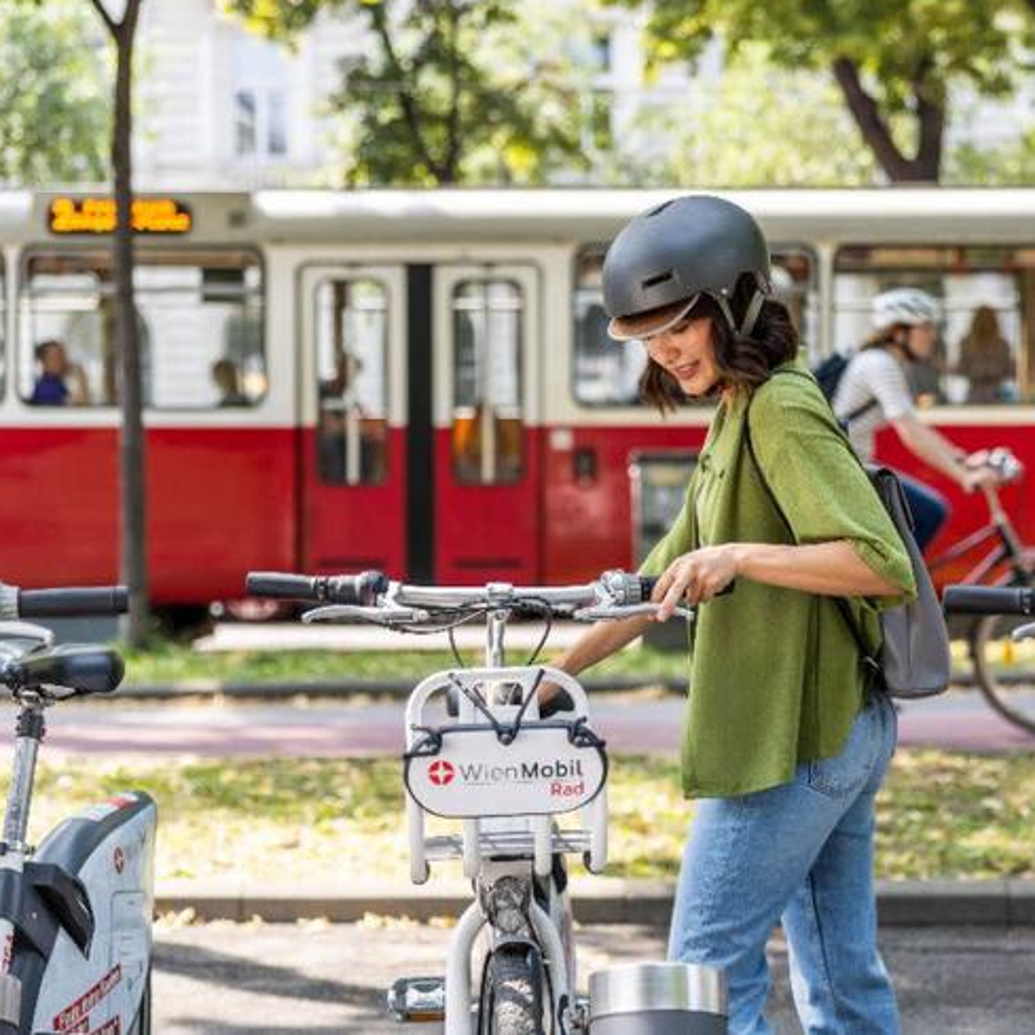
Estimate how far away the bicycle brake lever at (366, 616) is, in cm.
452.7
